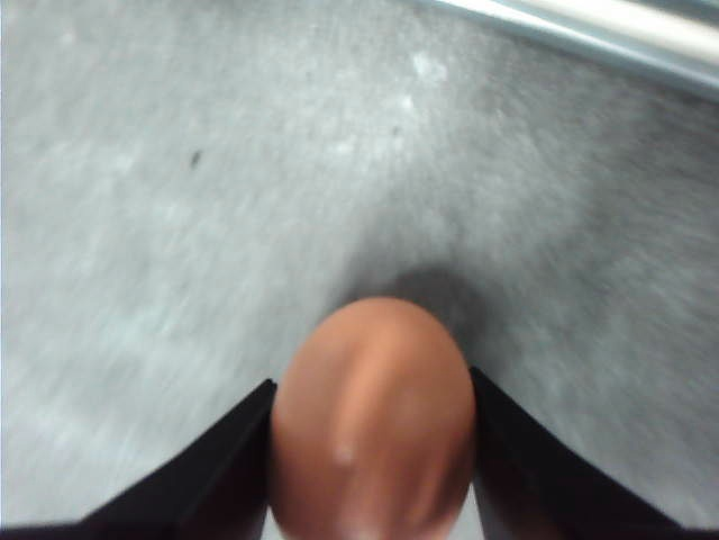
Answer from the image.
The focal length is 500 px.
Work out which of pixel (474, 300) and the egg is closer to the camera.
egg
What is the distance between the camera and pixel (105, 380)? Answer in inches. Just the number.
5.7
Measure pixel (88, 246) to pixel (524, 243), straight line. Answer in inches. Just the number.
4.8
